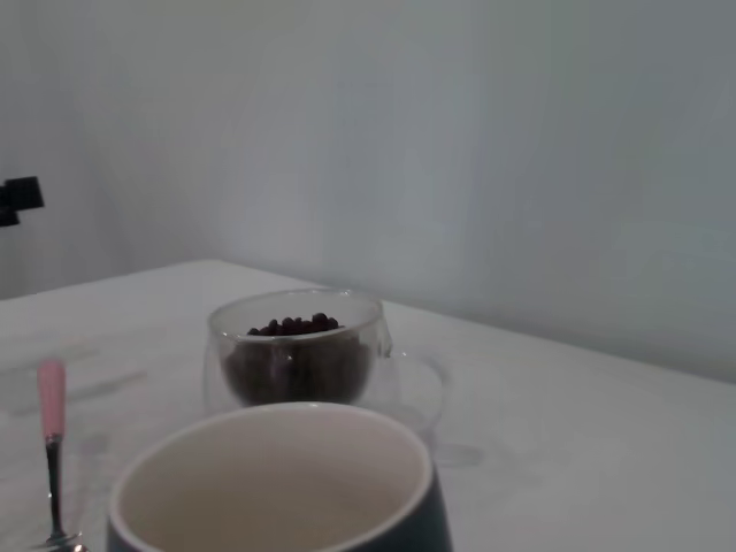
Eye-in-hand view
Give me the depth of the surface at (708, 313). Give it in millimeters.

Estimated at 441 millimeters.

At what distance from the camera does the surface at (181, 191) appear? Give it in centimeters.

The depth is 75.7 centimeters.

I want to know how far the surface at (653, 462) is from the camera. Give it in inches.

I'd say 13.6 inches.

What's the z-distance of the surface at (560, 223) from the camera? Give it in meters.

About 0.485 meters.

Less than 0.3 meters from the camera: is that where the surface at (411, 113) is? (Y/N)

N

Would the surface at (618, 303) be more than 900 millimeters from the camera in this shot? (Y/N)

N

